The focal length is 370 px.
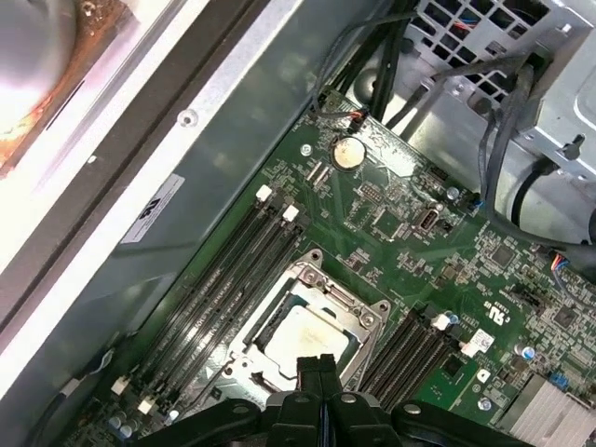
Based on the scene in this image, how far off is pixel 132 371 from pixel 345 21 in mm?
243

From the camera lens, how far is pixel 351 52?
0.259 m

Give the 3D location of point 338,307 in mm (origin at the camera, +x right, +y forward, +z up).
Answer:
(27, 234, -51)

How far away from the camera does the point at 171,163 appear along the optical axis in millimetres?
92

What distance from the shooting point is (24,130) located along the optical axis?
0.836 ft

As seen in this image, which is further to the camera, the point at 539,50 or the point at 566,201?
the point at 566,201

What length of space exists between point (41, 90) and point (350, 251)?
0.239 m

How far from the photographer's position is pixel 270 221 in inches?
9.31

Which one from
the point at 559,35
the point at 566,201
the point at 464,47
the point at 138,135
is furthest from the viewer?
the point at 566,201

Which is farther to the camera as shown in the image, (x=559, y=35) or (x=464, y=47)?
(x=464, y=47)

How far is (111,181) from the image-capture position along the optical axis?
0.298 feet

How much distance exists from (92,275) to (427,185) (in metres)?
0.209

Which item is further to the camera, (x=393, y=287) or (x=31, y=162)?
(x=31, y=162)

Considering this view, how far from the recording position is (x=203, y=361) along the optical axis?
239 millimetres

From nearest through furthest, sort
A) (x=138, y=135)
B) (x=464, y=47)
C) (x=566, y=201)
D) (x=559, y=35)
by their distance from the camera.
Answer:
1. (x=138, y=135)
2. (x=559, y=35)
3. (x=464, y=47)
4. (x=566, y=201)

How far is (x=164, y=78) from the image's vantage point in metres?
0.091

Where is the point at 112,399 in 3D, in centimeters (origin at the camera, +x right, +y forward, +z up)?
(-12.0, 23.8, -11.3)

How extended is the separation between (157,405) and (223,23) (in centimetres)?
22.1

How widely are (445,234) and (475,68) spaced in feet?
0.348

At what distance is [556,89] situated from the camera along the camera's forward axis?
0.162 meters

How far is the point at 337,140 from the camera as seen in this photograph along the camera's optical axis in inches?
9.32

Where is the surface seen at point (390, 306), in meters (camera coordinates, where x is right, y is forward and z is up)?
(0.062, 0.242, -0.052)
